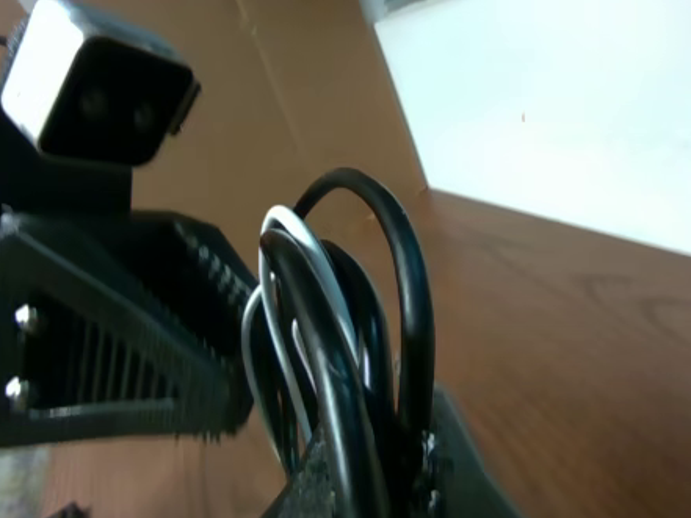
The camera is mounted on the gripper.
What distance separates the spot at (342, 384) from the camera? 7 cm
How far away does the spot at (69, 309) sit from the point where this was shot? 14 cm
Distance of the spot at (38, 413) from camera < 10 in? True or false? True
